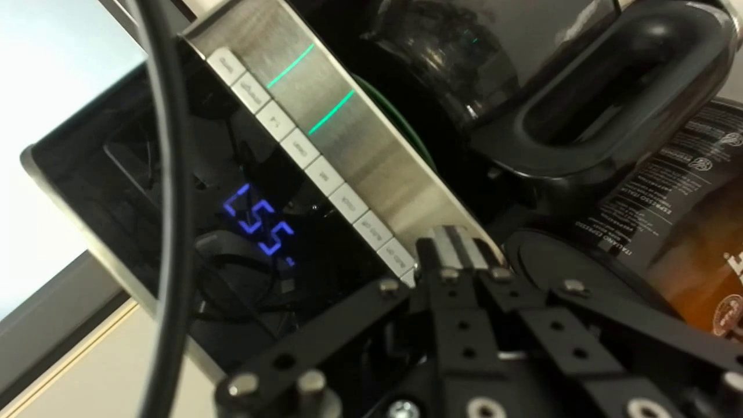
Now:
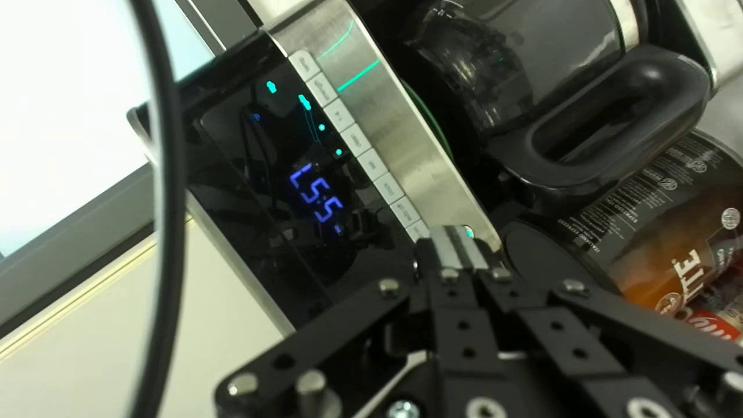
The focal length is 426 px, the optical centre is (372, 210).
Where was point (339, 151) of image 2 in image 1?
[281, 165]
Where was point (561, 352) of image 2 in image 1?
on the gripper
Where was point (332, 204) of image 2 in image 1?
[280, 231]
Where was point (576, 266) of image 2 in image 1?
[607, 276]
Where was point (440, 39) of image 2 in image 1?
[402, 27]
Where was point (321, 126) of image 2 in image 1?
[256, 137]
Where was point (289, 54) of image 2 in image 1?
[207, 56]
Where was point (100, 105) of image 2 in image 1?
hidden
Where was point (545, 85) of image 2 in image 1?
[531, 62]
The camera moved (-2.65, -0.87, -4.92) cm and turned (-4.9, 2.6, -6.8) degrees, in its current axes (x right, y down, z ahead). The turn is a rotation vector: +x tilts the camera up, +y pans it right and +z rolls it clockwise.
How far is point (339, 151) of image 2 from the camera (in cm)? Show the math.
Match in image 1: (281, 165)
Lens distortion: small
Corrected for the turn = (281, 165) rotated by (4.9, -2.6, 6.8) degrees = (268, 115)
Shift in x = 268 − 339 = -71 px
Pixels from centre = 268 − 372 = -104 px
Depth = (focal length × move right − pixels from centre × move ahead) ÷ shift = (426 × (-2.65) − (-104) × (-4.92)) ÷ (-71) = (-1128.9 − 511.68) ÷ (-71) = -1640.58 ÷ (-71) = 23.1 cm
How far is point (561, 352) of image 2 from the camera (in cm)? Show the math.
Match in image 1: it moves with the camera, so can't triangulate
Depth ≈ 8.9 cm
